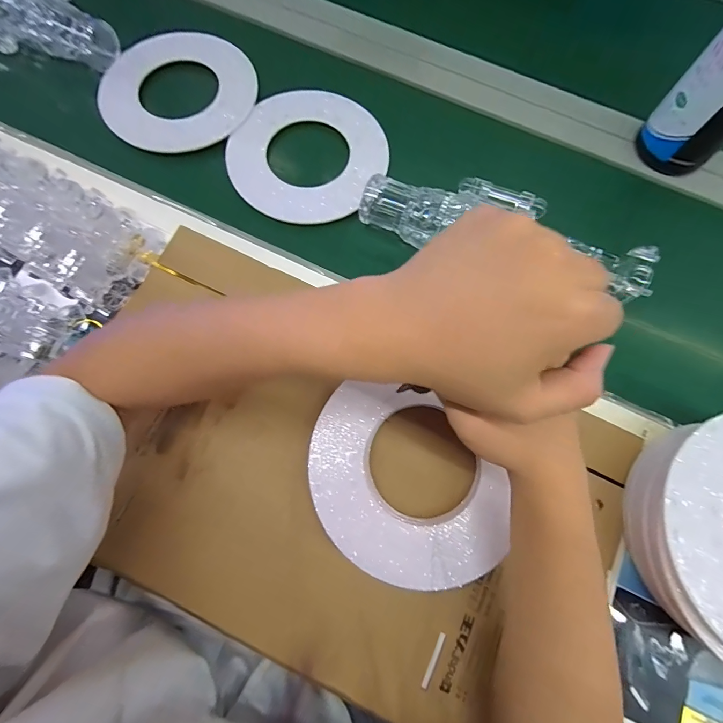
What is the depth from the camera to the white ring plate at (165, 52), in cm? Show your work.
Edge pixels: (97, 92), (258, 92)
True size parallel to the image plane ≈ 19.7 cm
Apparent size = 258 − 97 = 161 px
Focal length ≈ 380 px
Distance = focal length × true size / apparent size = 380 × 19.7 / 161 = 46.5 cm
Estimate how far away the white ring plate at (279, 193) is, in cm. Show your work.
Edge pixels: (224, 157), (389, 157)
True size parallel to the image plane ≈ 19.8 cm
Apparent size = 389 − 224 = 165 px
Distance = focal length × true size / apparent size = 380 × 19.8 / 165 = 45.6 cm
